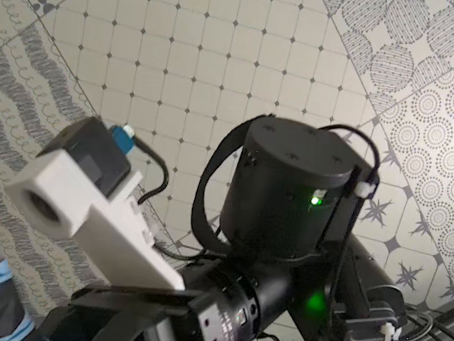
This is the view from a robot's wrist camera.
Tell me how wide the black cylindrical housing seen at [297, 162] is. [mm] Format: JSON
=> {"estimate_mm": 57}
